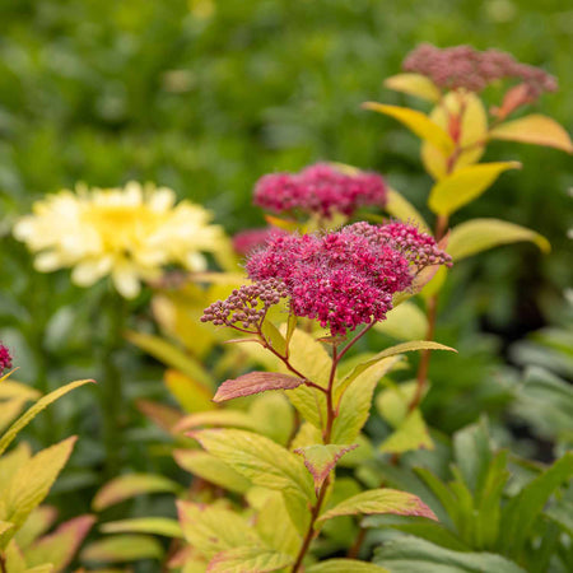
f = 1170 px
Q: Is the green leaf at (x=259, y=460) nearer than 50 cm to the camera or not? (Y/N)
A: Y
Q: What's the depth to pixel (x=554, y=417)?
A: 51.8 cm
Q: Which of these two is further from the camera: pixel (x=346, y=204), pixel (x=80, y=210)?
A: pixel (x=80, y=210)
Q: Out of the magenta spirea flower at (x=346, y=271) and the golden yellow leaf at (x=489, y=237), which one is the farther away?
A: the golden yellow leaf
